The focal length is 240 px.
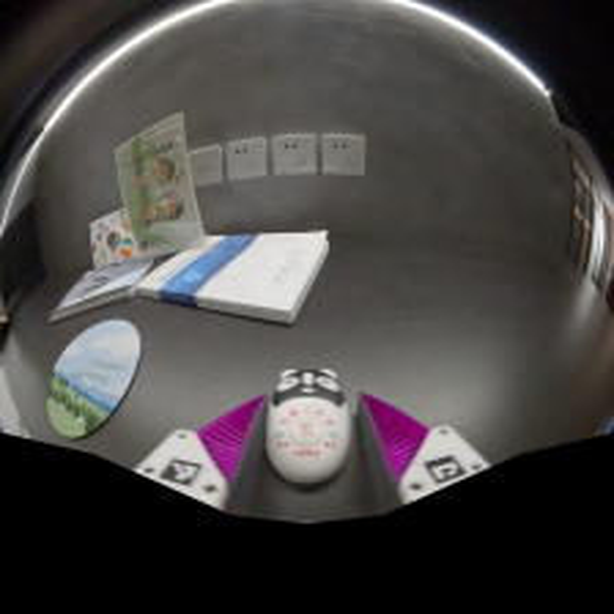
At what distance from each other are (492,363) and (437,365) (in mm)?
79

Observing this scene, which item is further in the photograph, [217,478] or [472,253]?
[472,253]

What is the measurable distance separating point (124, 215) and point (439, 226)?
82.0cm

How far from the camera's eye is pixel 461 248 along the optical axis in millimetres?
494

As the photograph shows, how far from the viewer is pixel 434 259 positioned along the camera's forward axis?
1.438ft

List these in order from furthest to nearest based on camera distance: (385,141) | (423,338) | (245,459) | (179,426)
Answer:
(385,141) > (423,338) > (179,426) > (245,459)

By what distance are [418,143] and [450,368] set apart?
1.526 ft

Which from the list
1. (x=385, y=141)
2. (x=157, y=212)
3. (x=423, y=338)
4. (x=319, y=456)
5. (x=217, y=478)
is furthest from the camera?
(x=157, y=212)

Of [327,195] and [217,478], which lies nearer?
[217,478]

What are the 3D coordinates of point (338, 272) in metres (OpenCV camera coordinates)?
(0.051, -0.056, 0.393)

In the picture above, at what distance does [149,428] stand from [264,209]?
0.474 m

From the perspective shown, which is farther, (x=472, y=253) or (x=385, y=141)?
(x=472, y=253)

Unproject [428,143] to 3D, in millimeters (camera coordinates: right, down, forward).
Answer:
(269, -360, 385)

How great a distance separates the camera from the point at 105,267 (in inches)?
18.81

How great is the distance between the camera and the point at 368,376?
21.9 cm

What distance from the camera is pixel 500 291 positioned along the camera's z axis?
0.332 m

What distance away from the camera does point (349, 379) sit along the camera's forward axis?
218 millimetres

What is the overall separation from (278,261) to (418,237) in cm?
35.8

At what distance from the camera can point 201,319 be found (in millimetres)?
303

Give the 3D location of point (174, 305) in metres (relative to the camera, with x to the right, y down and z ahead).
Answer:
(-0.207, -0.001, 0.332)

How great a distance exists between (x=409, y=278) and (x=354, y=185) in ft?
0.789

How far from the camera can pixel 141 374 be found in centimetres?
21.9

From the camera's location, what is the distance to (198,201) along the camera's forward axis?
0.485 metres
